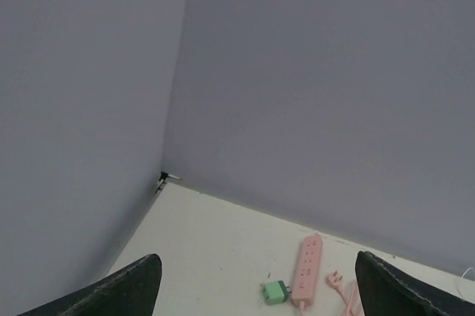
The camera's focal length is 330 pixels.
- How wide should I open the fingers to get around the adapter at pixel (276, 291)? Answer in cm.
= 5.1
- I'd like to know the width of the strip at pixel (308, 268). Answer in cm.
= 5.2
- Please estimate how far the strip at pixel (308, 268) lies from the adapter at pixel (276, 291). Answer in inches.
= 4.1
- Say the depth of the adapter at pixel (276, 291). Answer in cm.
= 68.4
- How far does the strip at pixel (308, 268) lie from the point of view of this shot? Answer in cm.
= 75.1
